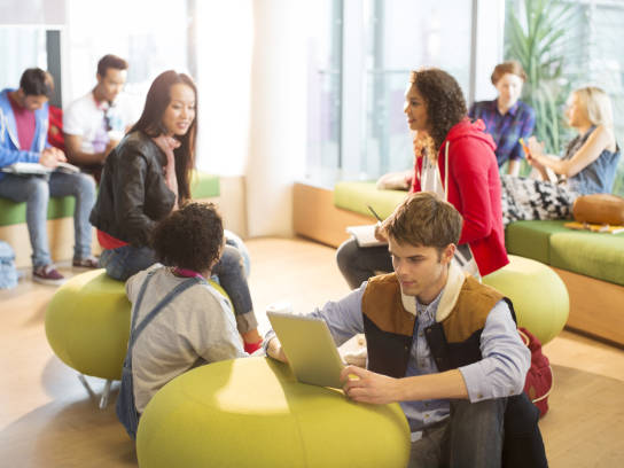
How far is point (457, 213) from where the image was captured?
6.91 ft

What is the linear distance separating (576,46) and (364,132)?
6.44 ft

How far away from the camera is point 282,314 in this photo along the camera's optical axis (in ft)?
6.48

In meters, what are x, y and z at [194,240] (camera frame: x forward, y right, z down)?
(2.56, -0.36, 0.02)

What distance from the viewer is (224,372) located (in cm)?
229

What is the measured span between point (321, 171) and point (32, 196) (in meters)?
2.57

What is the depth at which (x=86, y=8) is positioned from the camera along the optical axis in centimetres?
606

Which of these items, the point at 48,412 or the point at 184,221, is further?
the point at 48,412

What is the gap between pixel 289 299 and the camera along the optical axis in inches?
181

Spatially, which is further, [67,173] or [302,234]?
[302,234]

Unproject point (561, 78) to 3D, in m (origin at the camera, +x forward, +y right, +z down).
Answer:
(5.34, 1.60, -1.00)

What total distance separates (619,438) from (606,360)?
2.70 ft

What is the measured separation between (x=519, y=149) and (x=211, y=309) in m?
3.19

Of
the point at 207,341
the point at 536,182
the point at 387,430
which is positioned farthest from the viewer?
the point at 536,182

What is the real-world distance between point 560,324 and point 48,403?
2.12 meters

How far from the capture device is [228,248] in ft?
11.0

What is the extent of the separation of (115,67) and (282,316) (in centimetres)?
372

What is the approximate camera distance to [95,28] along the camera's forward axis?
242 inches

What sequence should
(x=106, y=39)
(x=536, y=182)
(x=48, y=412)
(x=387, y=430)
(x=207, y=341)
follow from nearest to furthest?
(x=387, y=430), (x=207, y=341), (x=48, y=412), (x=536, y=182), (x=106, y=39)

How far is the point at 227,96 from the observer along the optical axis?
20.4 feet

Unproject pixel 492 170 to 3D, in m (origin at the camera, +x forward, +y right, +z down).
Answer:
(3.20, 0.69, -0.24)

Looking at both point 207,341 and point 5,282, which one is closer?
point 207,341

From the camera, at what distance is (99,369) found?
122 inches
